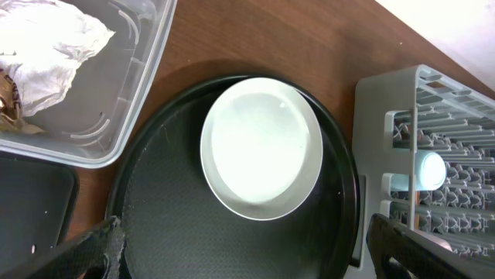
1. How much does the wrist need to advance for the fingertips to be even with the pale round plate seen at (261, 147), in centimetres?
24.1 cm
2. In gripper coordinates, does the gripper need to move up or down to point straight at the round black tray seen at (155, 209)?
Down
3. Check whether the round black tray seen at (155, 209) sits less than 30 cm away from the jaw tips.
Yes
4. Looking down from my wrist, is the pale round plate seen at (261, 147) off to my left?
No
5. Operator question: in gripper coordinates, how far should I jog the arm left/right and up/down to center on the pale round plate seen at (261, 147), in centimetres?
1.9 cm to the right, then 9.2 cm down
